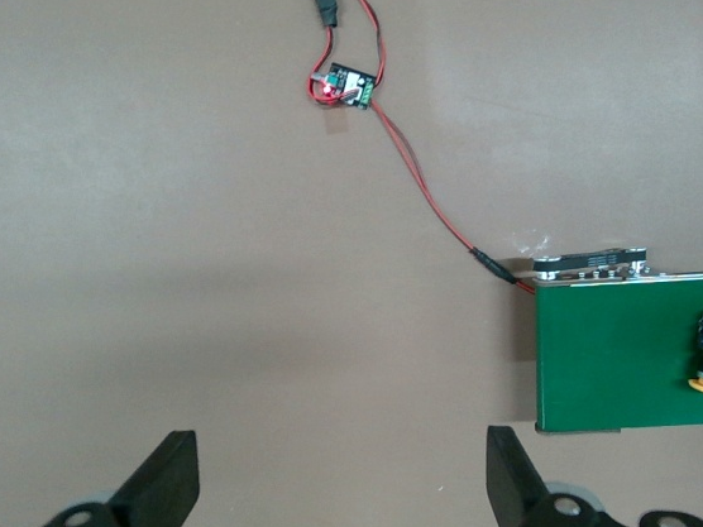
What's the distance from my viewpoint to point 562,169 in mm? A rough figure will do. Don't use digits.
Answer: five hundred eight millimetres
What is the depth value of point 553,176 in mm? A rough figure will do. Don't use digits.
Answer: five hundred ten millimetres
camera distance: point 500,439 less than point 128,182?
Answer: yep
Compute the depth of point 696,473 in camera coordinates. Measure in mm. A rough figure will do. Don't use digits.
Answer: five hundred fifty millimetres
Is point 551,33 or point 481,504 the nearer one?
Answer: point 551,33
